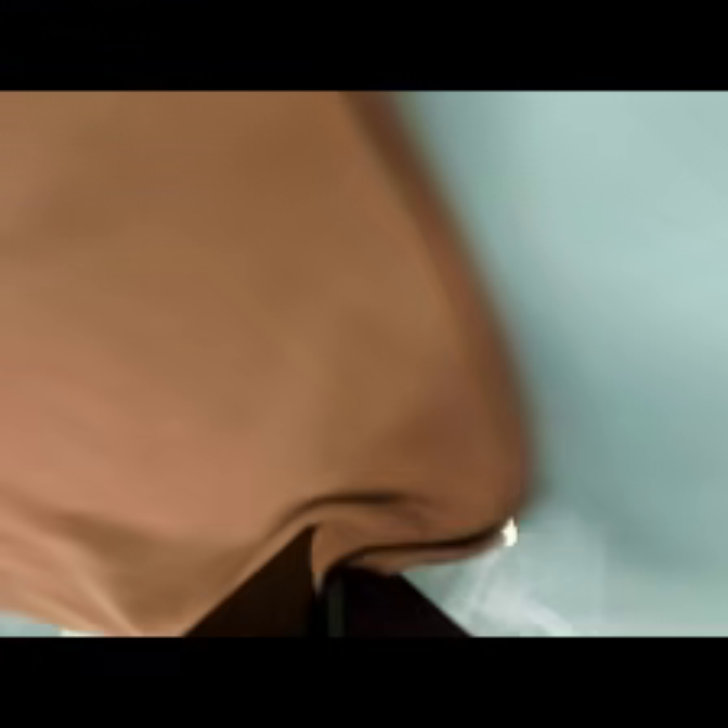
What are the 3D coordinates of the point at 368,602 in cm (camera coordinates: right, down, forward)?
(1.0, 3.9, 14.4)

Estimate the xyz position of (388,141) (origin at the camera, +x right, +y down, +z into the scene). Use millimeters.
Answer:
(13, -47, 134)

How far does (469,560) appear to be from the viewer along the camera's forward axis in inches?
7.09

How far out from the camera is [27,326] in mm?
205

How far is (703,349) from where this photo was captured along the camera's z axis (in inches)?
4.83

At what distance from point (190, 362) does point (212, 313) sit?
0.018m

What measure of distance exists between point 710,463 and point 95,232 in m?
0.138

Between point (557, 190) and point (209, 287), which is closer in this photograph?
point (557, 190)

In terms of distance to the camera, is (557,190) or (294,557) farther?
(294,557)

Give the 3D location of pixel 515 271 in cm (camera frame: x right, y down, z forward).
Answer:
(3.6, -2.4, 13.5)

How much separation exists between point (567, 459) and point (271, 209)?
7.8cm

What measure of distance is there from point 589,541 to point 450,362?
0.048 m

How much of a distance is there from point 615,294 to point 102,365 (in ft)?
0.435

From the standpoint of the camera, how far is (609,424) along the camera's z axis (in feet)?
0.460

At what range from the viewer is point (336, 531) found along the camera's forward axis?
0.186 meters

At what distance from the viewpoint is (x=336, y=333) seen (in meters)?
0.163

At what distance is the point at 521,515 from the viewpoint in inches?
6.45

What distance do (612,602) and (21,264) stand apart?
0.163m

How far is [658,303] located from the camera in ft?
0.399

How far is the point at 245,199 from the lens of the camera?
0.498 ft

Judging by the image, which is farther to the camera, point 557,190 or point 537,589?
point 537,589
